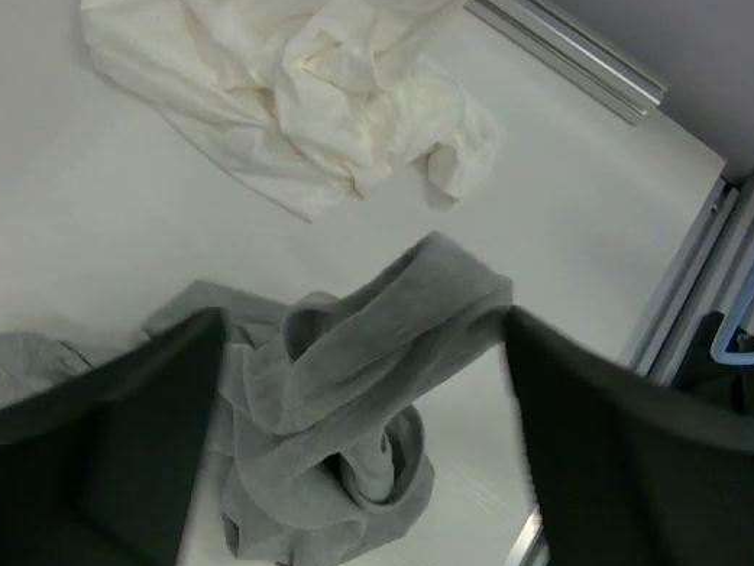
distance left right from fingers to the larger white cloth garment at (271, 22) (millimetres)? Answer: 76 left
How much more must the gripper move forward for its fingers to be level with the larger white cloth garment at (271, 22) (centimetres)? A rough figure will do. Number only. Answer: 37
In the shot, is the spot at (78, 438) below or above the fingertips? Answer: below
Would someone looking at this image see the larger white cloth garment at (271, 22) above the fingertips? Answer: yes
